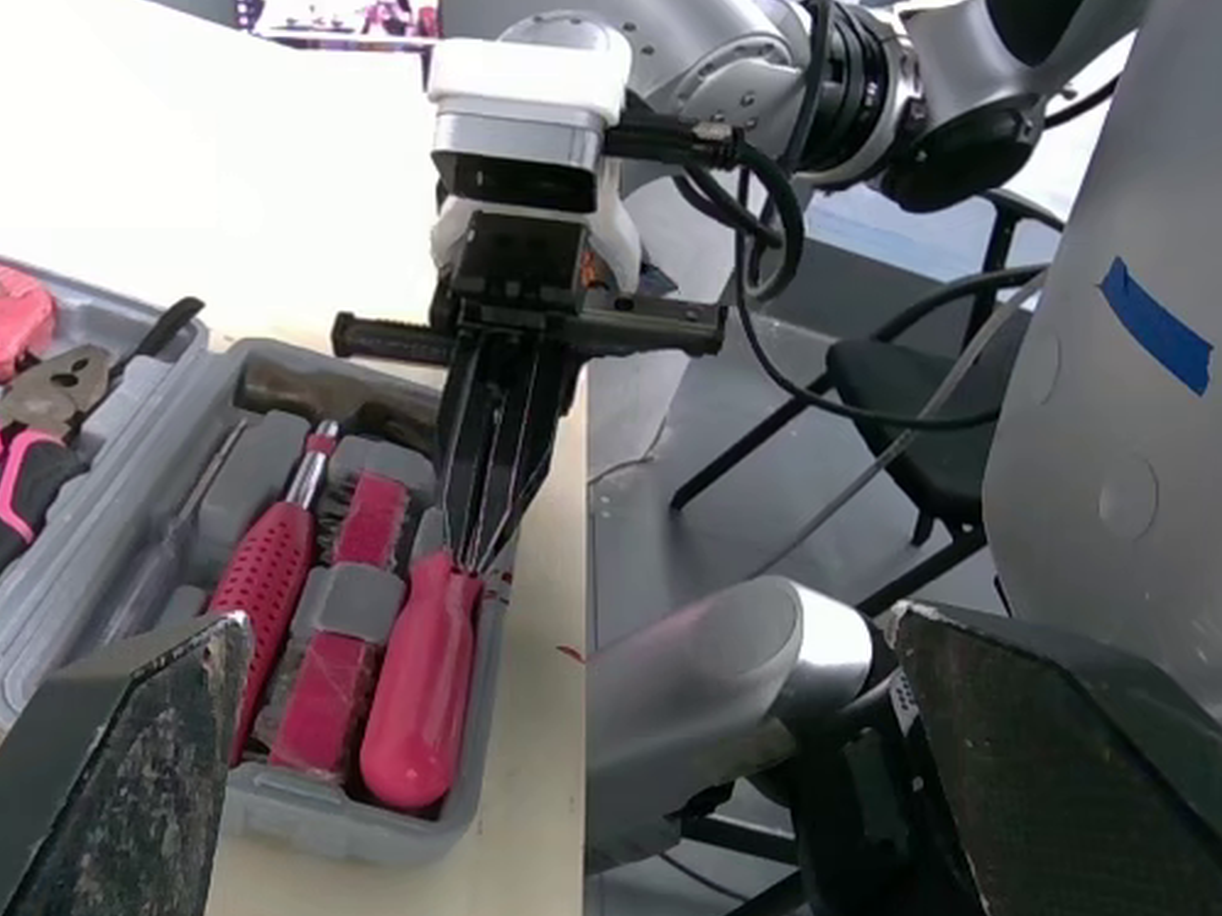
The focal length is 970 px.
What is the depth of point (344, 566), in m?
0.27
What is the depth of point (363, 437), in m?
0.34
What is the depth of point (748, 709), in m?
0.42
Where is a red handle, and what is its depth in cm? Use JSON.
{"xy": [422, 677], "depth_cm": 24.5}
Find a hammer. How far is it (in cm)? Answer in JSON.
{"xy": [344, 395], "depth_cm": 34.4}
